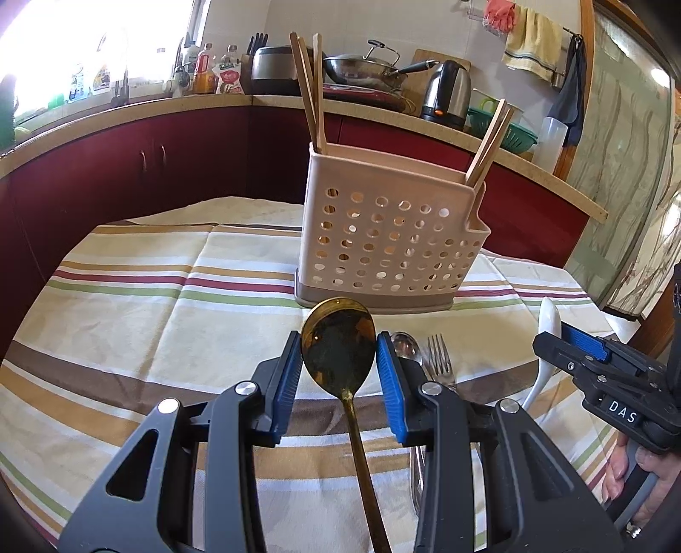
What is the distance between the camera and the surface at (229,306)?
24.0 centimetres

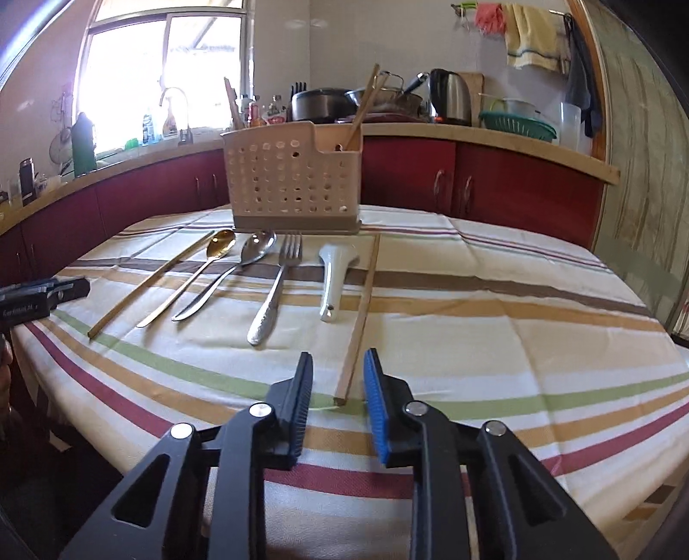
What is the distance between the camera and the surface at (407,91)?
71.0 centimetres

